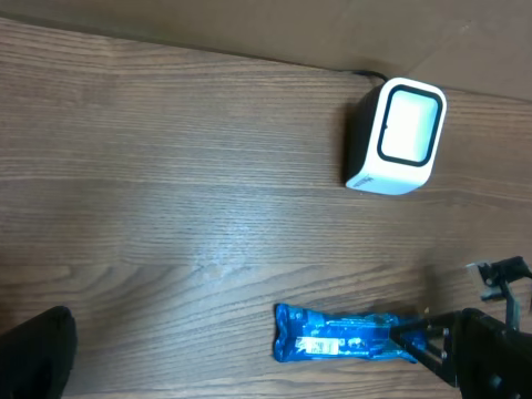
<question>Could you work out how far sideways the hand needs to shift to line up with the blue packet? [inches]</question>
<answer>right by 2.6 inches</answer>
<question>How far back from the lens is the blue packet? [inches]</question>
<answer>approx. 15.8 inches</answer>
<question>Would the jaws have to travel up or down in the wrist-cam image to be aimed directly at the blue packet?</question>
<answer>down</answer>
